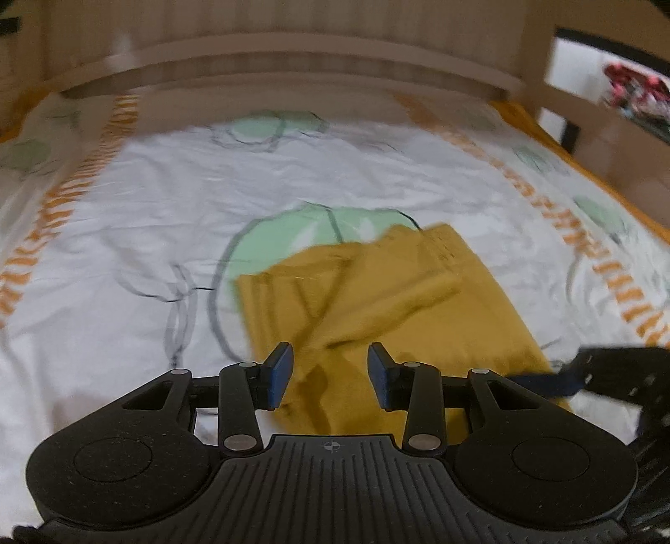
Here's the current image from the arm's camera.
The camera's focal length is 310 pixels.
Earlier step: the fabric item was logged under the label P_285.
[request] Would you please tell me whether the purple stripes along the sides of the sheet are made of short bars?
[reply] The stripes along the sides are made of short bars, but they are orange rather than purple.
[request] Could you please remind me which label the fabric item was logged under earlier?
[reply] The fabric item was logged under the label P_285.
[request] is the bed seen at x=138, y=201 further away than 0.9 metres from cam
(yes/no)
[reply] No
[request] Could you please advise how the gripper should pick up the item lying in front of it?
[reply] Pinch a raised fold gently.
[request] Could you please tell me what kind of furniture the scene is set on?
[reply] A bed.
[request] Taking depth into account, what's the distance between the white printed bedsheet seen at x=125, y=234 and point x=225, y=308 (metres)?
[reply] Approx. 0.177 metres
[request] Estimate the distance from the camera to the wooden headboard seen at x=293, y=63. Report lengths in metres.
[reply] Approx. 0.798 metres
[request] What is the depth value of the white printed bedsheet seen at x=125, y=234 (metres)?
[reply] Approx. 0.301 metres
